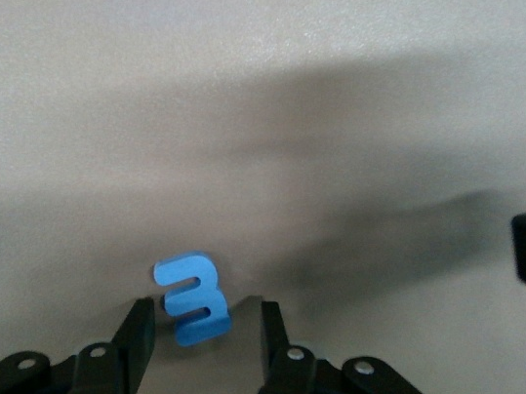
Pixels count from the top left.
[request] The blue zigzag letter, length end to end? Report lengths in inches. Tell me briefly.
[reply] 1.4in, roughly.
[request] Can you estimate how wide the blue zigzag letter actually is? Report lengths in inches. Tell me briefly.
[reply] About 0.9in across.
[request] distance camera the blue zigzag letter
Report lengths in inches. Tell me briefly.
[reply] 6.0in or so.
